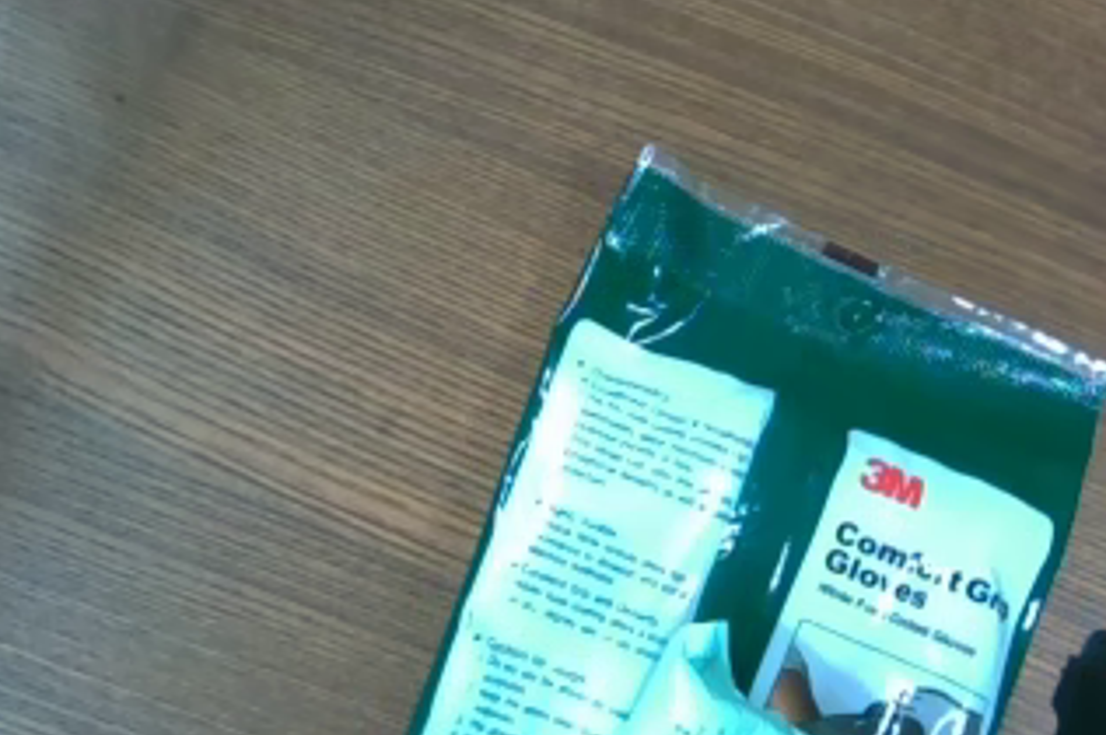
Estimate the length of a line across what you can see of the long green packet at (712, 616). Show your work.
Real span ~ 12.9 cm
Edge pixels: (484, 533), (1000, 722)
Apparent span = sqrt((1000 - 484)**2 + (722 - 533)**2) = 550 px
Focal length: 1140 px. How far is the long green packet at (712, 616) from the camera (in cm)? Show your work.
Depth = focal length * real span / apparent span = 1140 * 12.9 / 550 = 26.7 cm
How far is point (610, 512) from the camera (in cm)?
26.2
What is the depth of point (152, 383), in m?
0.27
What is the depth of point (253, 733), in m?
0.26
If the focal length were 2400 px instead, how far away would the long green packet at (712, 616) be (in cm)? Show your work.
Depth = focal length * real span / apparent span = 2400 * 12.9 / 550 = 56.3 cm
